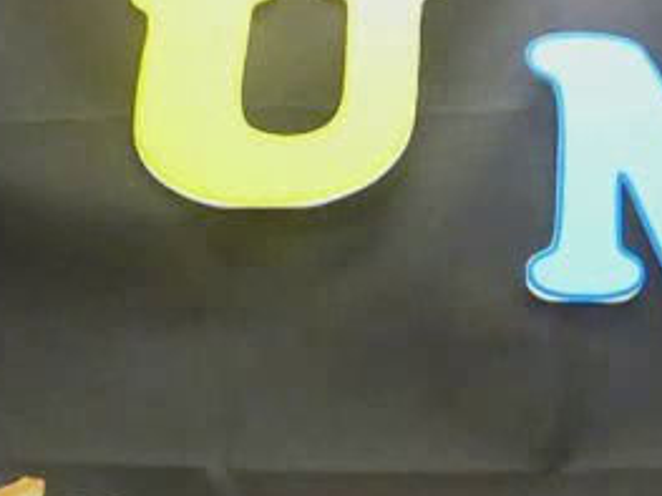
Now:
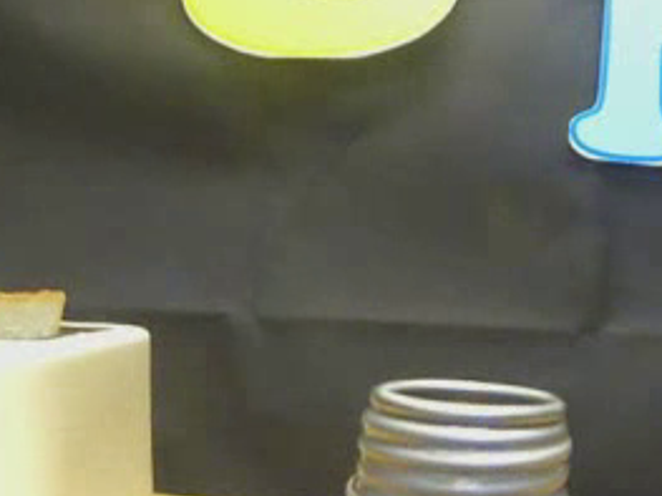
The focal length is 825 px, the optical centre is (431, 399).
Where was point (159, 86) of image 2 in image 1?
[121, 233]
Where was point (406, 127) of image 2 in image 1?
[367, 270]
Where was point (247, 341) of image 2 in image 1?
[223, 493]
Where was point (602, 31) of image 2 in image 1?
[558, 163]
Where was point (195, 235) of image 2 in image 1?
[165, 388]
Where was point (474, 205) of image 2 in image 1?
[435, 352]
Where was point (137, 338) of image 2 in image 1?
out of view
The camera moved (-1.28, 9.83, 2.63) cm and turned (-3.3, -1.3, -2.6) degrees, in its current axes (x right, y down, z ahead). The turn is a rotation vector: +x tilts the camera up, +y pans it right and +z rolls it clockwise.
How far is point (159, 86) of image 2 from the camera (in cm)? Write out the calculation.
Match in image 1: (121, 233)
Lens distortion: too large to triangulate
Depth by eye: about 65.2 cm
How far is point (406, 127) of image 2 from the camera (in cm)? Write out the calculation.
Match in image 1: (367, 270)
Lens distortion: too large to triangulate
Depth by eye: about 65.5 cm
